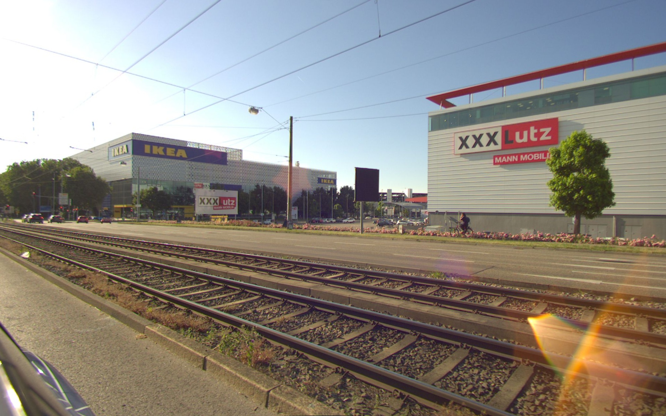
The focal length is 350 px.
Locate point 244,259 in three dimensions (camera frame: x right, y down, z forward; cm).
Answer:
(-298, 181, 1233)

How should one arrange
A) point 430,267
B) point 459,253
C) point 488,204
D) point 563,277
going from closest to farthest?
point 563,277 < point 430,267 < point 459,253 < point 488,204

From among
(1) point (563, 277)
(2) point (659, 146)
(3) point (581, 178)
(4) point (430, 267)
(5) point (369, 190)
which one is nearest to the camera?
(1) point (563, 277)

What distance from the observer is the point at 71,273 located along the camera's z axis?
8.87 metres

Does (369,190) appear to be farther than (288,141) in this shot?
No

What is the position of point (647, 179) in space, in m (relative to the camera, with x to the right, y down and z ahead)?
(47.30, -3.91, 51.16)

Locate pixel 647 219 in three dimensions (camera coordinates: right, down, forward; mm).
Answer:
(47414, 1838, 51278)

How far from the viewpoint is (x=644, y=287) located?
7760 millimetres

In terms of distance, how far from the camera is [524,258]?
1335cm

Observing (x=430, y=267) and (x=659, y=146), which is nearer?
(x=430, y=267)

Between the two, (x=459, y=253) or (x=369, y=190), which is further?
(x=369, y=190)

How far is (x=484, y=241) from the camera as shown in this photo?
21.3 m

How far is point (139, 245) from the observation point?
18394mm

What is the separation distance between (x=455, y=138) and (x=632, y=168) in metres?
28.2

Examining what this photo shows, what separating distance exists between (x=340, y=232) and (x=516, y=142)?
149 ft

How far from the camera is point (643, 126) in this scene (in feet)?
169

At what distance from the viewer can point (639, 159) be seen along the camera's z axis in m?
51.8

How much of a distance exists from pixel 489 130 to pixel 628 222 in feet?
85.2

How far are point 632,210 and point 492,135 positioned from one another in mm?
24314

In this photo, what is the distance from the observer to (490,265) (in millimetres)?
11106

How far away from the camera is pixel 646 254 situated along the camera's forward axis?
15.0 meters

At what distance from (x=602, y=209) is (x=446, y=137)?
5377 cm

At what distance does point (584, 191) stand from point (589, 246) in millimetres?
5163
